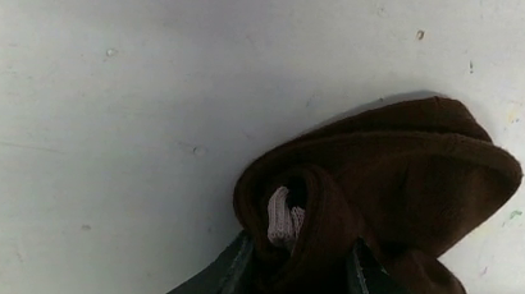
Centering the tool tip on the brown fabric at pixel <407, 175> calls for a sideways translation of 3.3cm to the right.
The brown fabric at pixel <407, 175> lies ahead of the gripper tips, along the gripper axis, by 2.7cm.
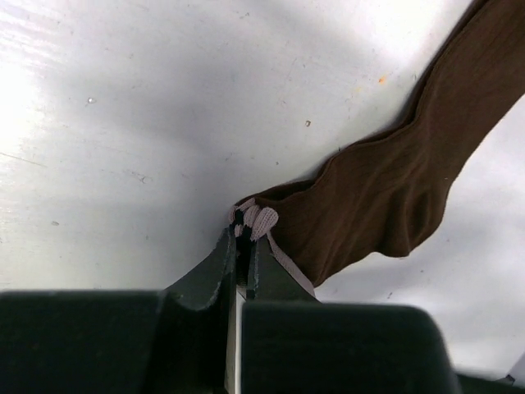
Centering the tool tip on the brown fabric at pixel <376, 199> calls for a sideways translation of 7.1cm to the right.
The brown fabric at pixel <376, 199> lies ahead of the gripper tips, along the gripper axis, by 3.5cm.
